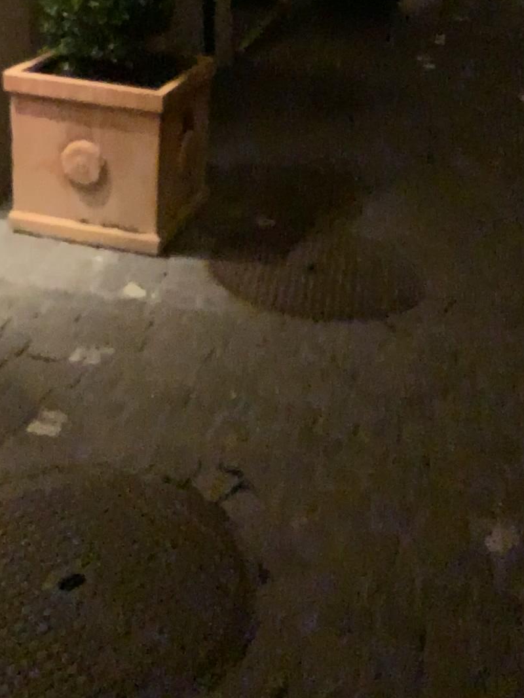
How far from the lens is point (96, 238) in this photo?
11.3ft

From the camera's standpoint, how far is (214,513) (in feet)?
7.53

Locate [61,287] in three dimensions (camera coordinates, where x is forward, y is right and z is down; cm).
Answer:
(319, -61, -19)

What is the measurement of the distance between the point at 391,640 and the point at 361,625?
0.20ft

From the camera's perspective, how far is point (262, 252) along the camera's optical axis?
11.6 ft

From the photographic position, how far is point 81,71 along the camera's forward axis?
328 cm

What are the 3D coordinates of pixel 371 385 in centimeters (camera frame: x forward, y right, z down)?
(279, 28, 9)

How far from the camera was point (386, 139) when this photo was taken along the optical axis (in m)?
4.75

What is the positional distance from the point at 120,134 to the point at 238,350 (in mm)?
890

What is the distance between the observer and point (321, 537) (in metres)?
2.24

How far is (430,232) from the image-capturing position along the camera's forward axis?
3.77 metres

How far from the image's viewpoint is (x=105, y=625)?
1.99 m

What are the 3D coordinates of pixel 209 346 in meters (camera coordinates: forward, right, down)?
(2.93, -0.15, -0.01)

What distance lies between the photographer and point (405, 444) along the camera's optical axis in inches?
100
